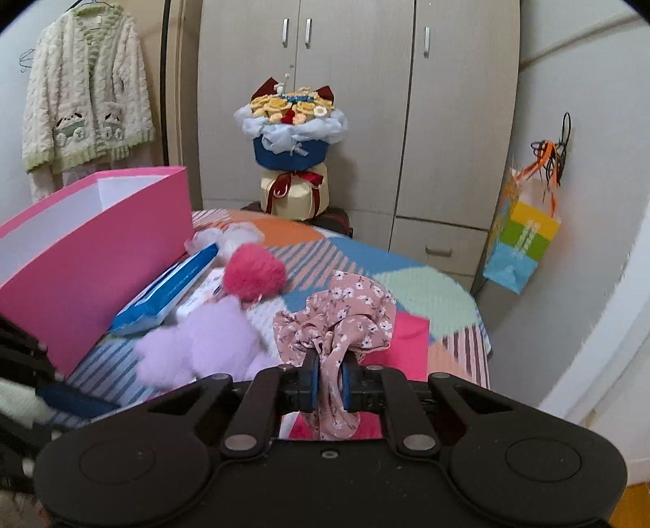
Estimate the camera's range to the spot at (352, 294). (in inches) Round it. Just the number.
6
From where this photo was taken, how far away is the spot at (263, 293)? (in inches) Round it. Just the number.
11
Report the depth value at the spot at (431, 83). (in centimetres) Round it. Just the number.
73
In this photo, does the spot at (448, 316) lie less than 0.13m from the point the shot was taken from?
No
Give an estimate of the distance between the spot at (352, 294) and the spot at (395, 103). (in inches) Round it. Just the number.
34
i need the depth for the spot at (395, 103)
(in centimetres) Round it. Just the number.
78
